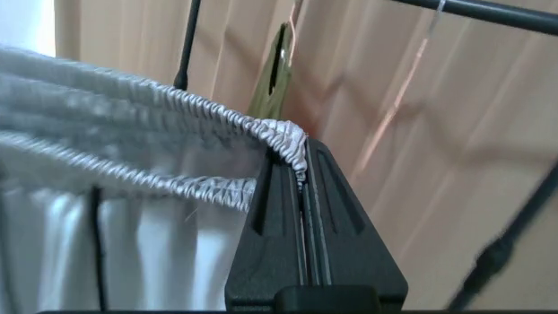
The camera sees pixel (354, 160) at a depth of 25 inches.
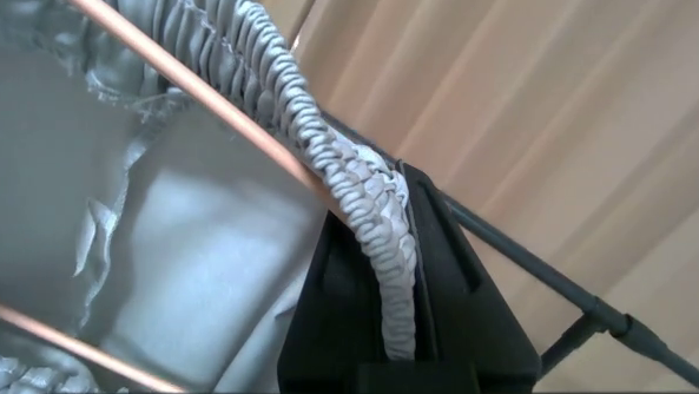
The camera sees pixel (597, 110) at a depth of 20 inches.
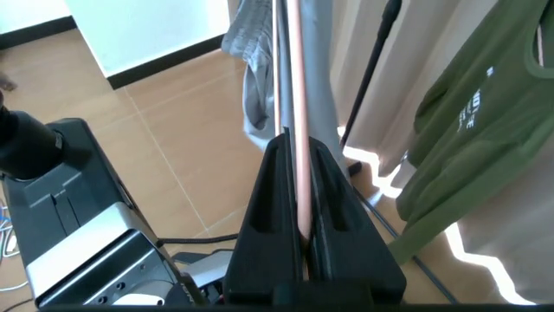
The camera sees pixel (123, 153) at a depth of 54 inches.
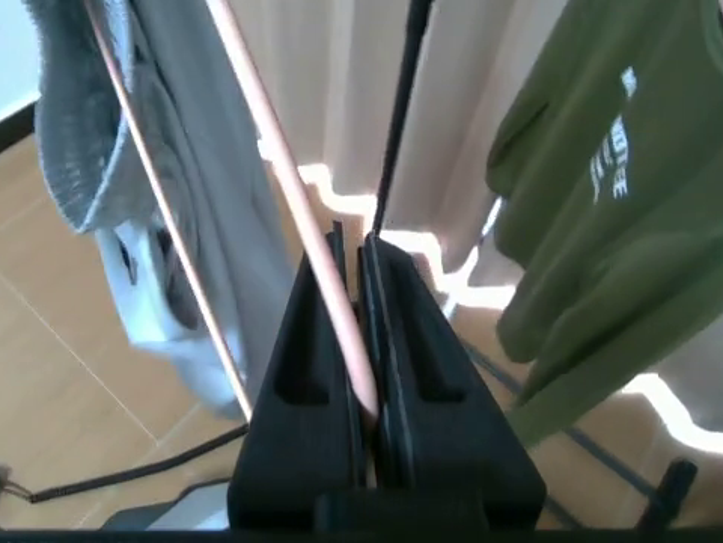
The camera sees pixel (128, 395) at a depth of 42 inches.
